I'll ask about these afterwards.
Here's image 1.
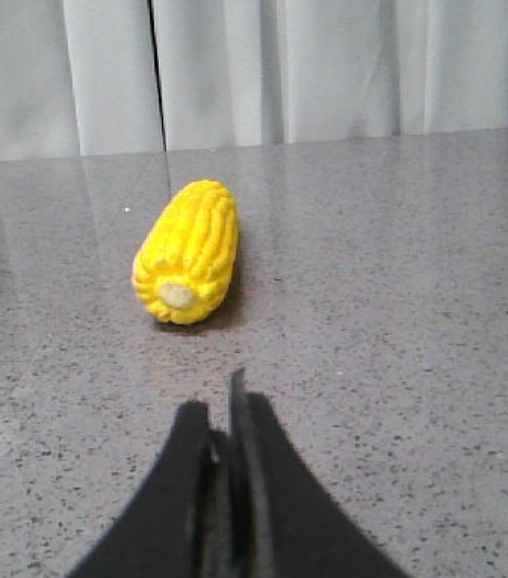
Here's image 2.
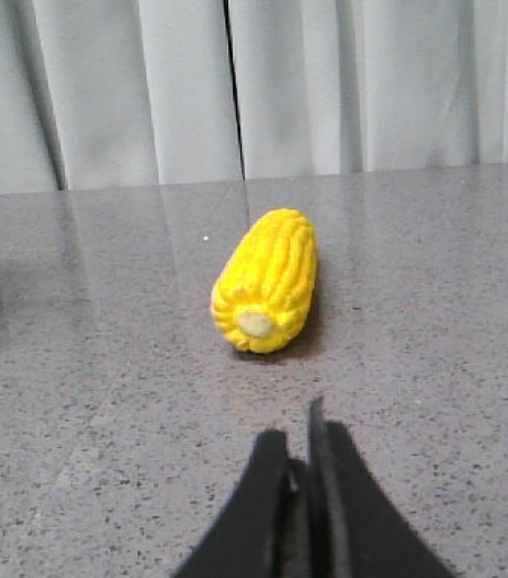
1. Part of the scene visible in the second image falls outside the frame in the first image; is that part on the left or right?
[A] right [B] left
B
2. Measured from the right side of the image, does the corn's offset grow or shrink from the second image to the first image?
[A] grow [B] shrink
A
